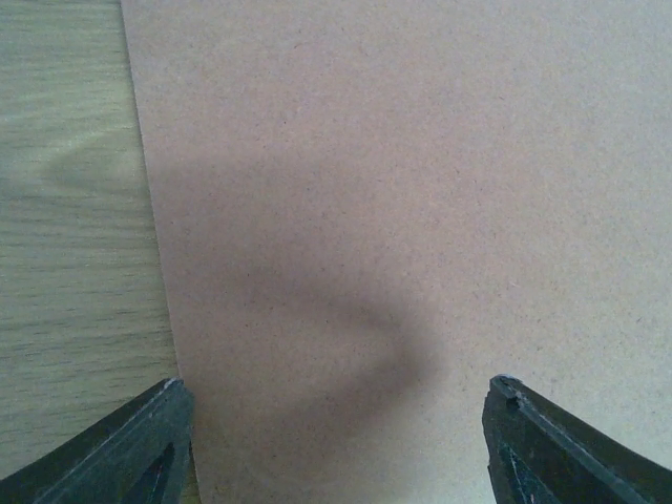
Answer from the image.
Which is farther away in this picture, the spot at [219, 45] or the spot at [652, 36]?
The farther one is the spot at [652, 36].
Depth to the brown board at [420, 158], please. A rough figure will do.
Roughly 11 centimeters.
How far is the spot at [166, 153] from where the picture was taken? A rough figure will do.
Depth: 10 centimeters.
